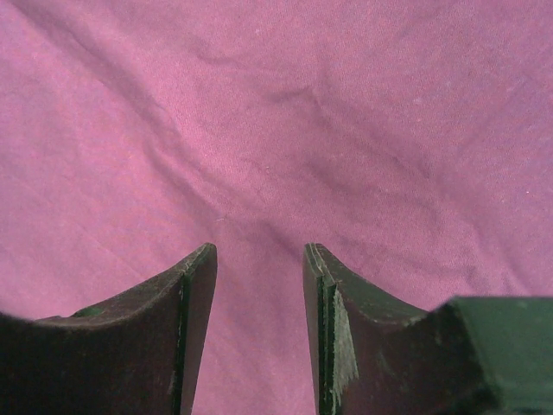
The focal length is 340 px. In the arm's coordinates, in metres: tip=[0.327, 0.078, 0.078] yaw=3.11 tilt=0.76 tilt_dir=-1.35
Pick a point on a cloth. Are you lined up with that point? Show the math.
Cloth: pixel (377, 130)
Spot straight below the gripper: (283, 224)
Error right in the image ≈ 0.052 m
Error up in the image ≈ 0.055 m
Image right, in the arm's axes = (cos(yaw), sin(yaw)) = (cos(3.11), sin(3.11)) = (-1.000, 0.032)
Image up, in the arm's axes = (-sin(yaw), cos(yaw)) = (-0.032, -1.000)
Move = error right × image right + error up × image up = 0.052 × (-1.000, 0.032) + 0.055 × (-0.032, -1.000) = (-0.054, -0.053) m
New position = tip + move = (0.327, 0.078) + (-0.054, -0.053) = (0.273, 0.025) m
Length of the move = √((-0.054)² + (-0.053)²) = 0.076 m
Lined up (within 0.02 m)? 0.076 ≥ 0.02, so no
